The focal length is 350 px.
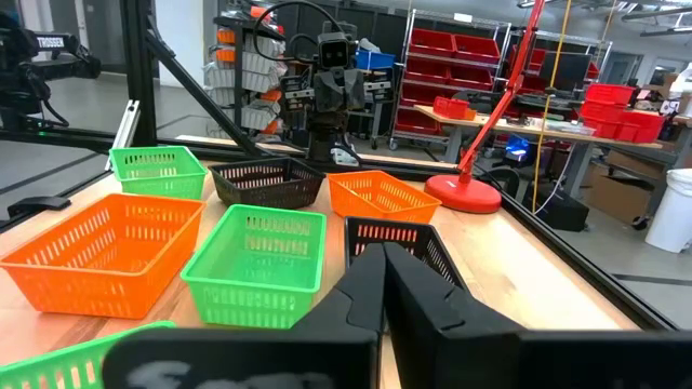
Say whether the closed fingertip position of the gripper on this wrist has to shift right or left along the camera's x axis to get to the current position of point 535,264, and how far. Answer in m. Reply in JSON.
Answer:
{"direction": "right", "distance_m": 0.240}

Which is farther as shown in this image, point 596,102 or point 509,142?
point 509,142

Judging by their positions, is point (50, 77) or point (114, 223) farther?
point (50, 77)

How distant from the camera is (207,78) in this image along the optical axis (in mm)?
2349

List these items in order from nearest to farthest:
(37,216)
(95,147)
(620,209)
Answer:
(37,216) < (95,147) < (620,209)

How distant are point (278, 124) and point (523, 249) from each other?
8.178 feet

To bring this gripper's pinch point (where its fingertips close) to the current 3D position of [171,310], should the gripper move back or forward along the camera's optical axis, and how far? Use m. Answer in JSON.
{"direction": "forward", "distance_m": 0.202}

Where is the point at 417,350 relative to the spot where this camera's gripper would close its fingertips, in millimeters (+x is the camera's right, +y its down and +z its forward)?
(4, 13, -38)

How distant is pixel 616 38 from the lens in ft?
10.836

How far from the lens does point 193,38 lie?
387.4 centimetres

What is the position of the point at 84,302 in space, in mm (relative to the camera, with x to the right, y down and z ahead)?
(-211, 84, 278)

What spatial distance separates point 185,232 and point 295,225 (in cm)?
11.9

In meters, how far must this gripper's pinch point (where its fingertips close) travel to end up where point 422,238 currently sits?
0.311

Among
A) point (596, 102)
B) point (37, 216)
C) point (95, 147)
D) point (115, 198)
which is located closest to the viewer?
point (115, 198)

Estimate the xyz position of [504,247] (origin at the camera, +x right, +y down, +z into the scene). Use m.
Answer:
(0.222, 0.073, 0.501)

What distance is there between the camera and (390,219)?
411mm

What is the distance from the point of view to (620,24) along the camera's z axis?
3275 mm

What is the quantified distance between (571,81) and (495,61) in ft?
2.648

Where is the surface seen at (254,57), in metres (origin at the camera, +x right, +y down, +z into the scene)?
(-0.631, -0.935, 2.349)

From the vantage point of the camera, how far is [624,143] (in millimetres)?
2010

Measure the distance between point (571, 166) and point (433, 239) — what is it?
249.7 centimetres

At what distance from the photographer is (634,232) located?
2371mm

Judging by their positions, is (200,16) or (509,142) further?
(200,16)

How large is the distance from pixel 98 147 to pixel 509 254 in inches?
30.13

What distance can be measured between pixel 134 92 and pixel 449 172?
0.650 m

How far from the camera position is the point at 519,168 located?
9.996 ft

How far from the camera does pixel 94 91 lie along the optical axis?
128.02 inches
